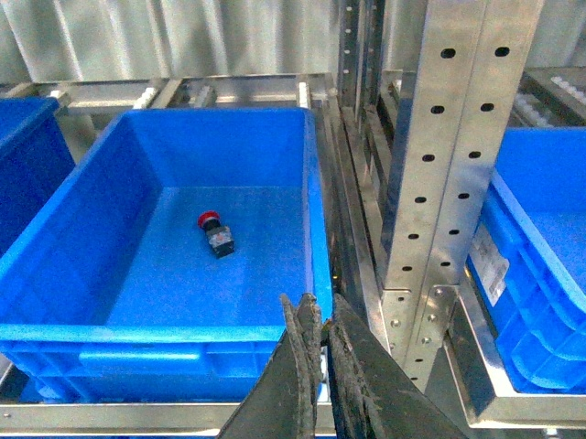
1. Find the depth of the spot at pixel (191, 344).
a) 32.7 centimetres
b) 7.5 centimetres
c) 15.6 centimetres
a
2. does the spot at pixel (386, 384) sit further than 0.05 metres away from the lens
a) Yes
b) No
a
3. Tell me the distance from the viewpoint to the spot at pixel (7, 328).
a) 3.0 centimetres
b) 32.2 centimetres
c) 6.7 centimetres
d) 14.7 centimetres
b
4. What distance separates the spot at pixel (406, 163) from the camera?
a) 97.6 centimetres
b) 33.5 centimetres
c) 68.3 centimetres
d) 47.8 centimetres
b
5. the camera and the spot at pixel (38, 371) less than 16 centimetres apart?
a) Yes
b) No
b
